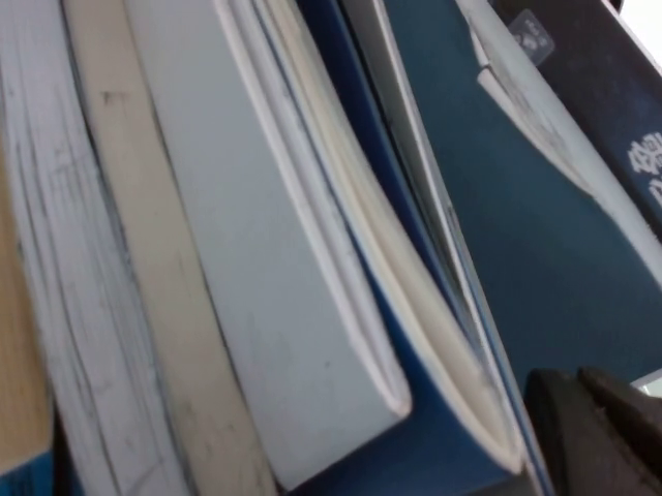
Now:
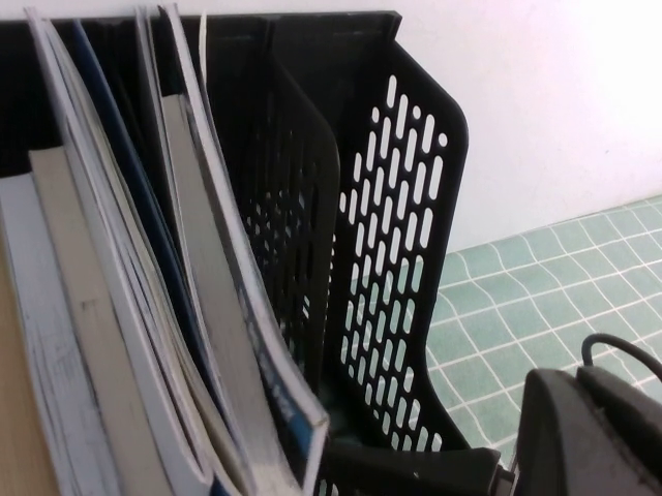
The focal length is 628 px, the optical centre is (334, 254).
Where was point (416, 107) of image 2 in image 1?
out of view
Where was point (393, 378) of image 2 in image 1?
hidden
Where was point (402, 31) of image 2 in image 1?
out of view
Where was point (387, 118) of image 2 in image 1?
out of view
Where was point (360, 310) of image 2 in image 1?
hidden
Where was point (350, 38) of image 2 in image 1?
out of view
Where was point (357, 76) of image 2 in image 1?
out of view
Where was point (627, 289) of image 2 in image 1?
out of view
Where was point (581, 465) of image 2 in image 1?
on the gripper
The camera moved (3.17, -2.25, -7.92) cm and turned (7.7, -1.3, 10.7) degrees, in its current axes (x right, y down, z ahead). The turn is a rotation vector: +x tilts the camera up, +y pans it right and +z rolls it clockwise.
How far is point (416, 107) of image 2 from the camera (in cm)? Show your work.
Match in image 1: out of view, so can't triangulate
Estimated depth ≈ 37.2 cm
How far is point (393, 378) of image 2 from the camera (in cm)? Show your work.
Match in image 1: hidden, so can't triangulate
Estimated depth ≈ 45.3 cm
